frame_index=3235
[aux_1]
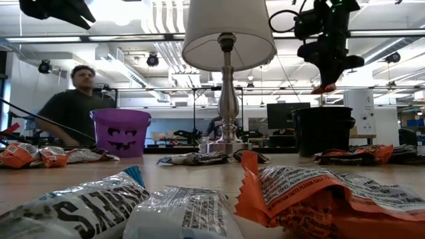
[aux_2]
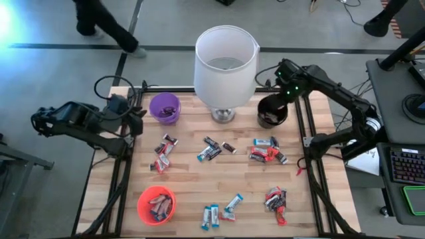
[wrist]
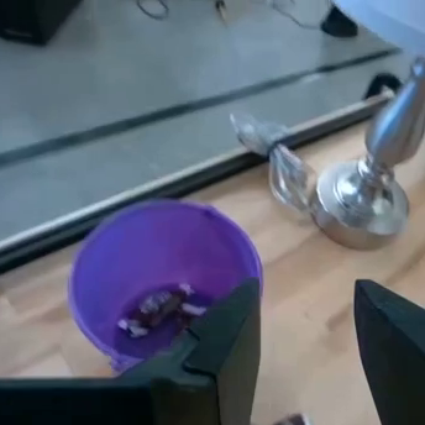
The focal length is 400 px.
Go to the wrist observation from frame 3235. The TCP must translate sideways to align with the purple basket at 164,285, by 12.5 centimeters left.
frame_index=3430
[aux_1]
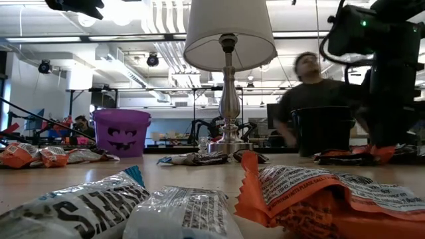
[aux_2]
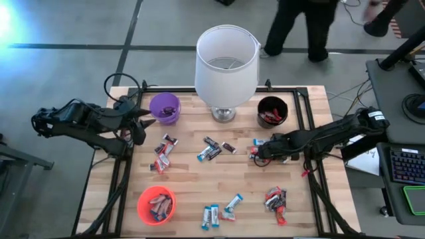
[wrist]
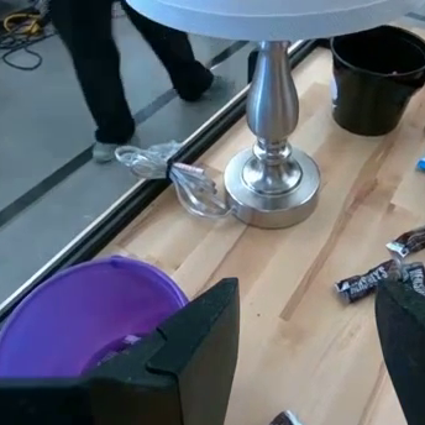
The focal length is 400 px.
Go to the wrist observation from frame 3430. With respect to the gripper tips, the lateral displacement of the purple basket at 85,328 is 18.9 centimeters left.
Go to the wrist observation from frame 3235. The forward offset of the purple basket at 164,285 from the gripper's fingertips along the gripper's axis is 27.8 centimeters.
